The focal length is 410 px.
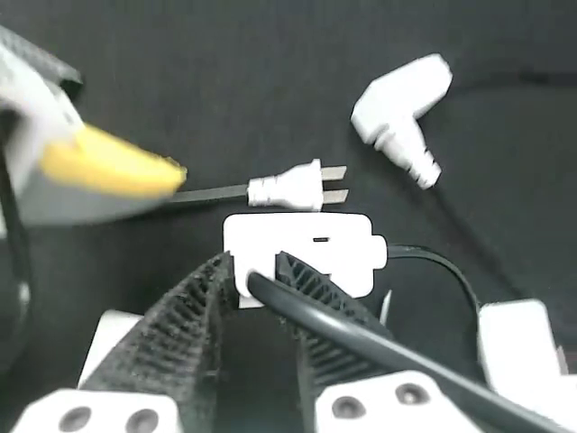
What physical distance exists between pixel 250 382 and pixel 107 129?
0.150 metres

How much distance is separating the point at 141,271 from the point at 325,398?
0.150 meters

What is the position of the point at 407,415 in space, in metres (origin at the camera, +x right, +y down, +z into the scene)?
(0.022, 0.036, 0.073)

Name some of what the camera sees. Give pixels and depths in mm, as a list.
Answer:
- white block (325, 244): 139 mm

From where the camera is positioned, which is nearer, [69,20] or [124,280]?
[124,280]

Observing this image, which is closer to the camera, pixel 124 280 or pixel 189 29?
pixel 124 280

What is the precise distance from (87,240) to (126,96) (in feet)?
0.267

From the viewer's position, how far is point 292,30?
0.255 meters

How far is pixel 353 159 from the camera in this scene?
0.783ft

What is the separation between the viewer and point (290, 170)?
0.730 feet

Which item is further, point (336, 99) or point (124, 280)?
point (336, 99)

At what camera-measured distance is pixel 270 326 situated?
20.7 centimetres

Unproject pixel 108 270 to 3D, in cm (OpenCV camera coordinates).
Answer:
(-8.6, 2.9, 20.2)

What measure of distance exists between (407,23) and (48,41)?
21.9 centimetres

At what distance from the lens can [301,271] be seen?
0.389 feet

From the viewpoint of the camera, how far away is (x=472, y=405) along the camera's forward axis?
78 mm

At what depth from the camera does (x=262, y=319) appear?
0.679ft

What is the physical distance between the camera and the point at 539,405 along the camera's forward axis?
0.639 feet
